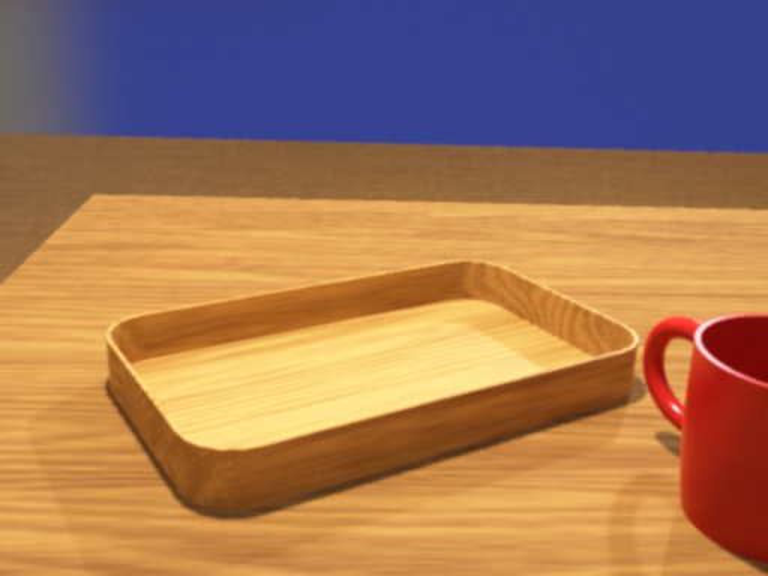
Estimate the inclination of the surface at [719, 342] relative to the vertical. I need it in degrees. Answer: Around 0°
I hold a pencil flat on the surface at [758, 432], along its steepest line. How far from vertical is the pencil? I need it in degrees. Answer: Around 1°
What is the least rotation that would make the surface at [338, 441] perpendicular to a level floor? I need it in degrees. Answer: Around 0°
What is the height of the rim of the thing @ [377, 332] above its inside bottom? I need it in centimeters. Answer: Around 3cm
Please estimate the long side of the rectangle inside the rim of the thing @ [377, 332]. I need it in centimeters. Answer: Around 25cm
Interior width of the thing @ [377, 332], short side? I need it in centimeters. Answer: Around 15cm
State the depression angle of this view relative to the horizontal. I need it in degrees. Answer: Around 21°
